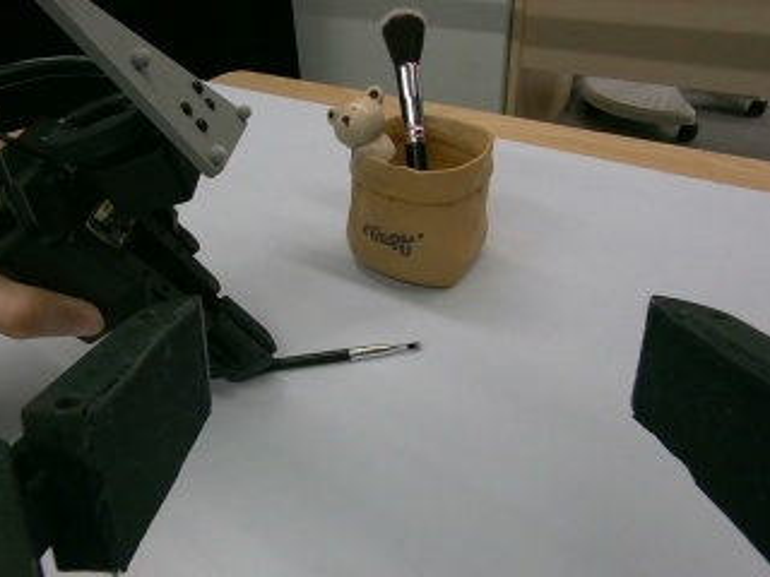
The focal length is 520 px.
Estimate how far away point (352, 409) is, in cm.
24.3
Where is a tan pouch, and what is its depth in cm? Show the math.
Position in the image: (419, 219)
Edge pixels: (352, 194), (484, 205)
Apparent size = √((484 - 352)² + (205 - 194)²) = 132 px
Real size ≈ 7.2 cm
Depth = focal length × real size / apparent size = 520 × 7.2 / 132 = 28.4 cm
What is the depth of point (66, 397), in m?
0.06
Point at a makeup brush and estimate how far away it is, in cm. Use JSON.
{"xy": [398, 42], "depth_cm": 29.7}
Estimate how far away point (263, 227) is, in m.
0.37
